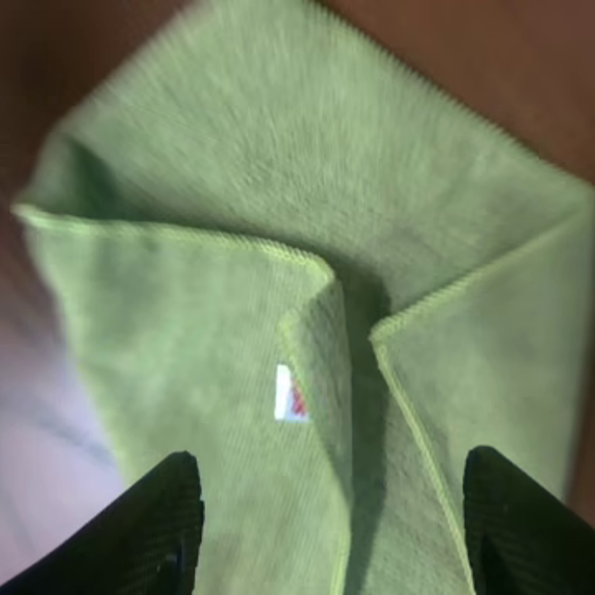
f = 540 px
**Question:** sideways move needed to align with the green cloth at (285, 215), in centimetres?
**Answer:** Roughly 1.6 cm left for the green cloth.

**Question:** State the lateral offset of the small white tag with respect to the gripper tips. Use centimetres.
**Answer:** It's 1.3 cm left.

**Question:** if the hand moves 5.9 cm straight ahead, does it still fall short of the green cloth
**Answer:** yes

**Question:** What's the image-vertical offset of the green cloth from the gripper's line in the wrist camera, in centimetres?
**Answer:** Go 1.0 cm up.

**Question:** Quick check: fingertips to the small white tag, along the approach axis, how far, in centimetres?
**Answer:** About 10.8 cm along the axis.

